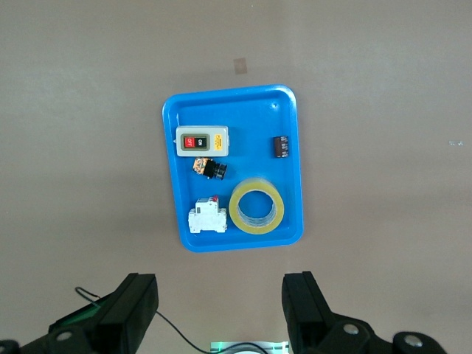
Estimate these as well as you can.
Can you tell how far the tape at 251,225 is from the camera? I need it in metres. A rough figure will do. Somewhere near 0.59 metres.
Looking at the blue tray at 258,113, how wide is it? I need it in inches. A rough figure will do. It measures about 10 inches.
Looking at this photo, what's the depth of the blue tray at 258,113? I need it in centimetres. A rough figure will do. It's 59 centimetres away.
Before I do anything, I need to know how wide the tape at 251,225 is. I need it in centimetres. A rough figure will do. The tape at 251,225: about 11 centimetres.
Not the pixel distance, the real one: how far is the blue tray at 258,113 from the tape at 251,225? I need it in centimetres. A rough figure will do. I get 23 centimetres.
